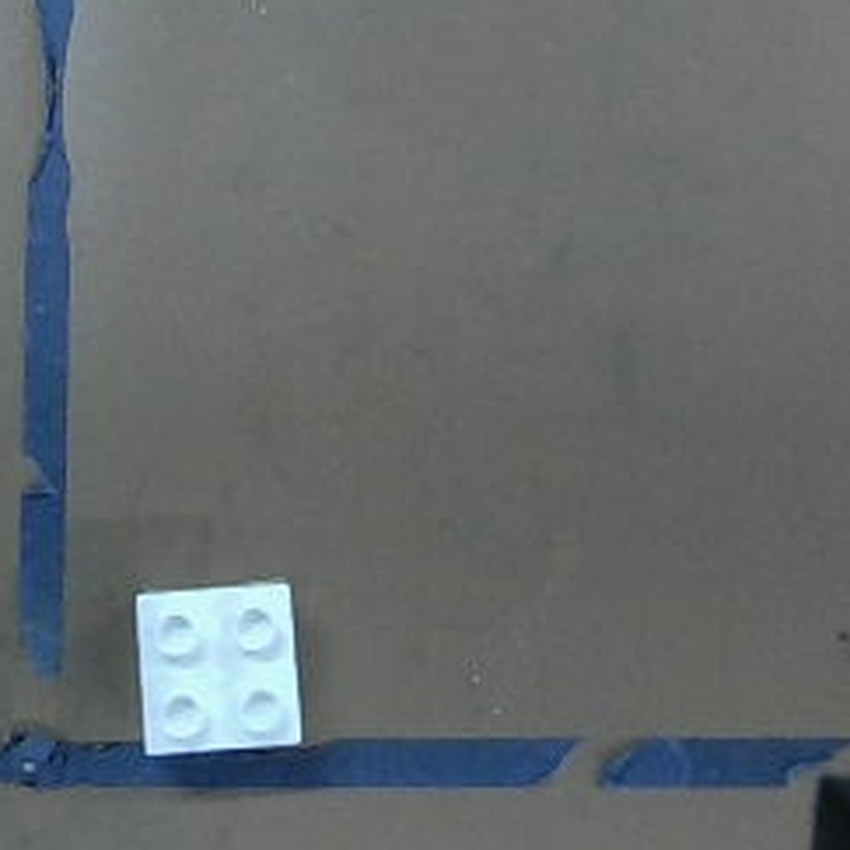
camera depth of the block seen at <218, 648>: 329 millimeters
the block seen at <218, 648> width, estimated: 31 millimeters
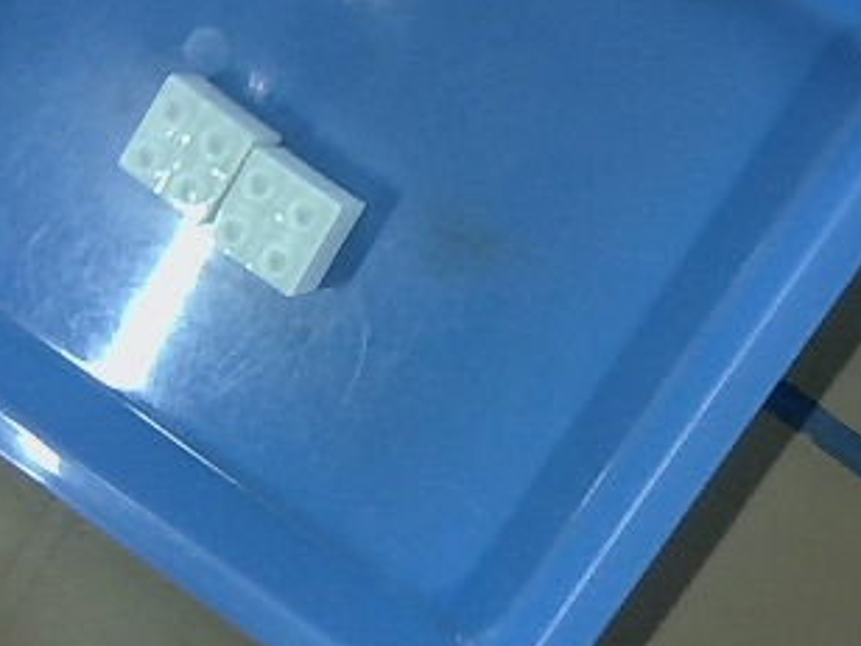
camera depth of the block seen at <283, 222>: 379 millimeters
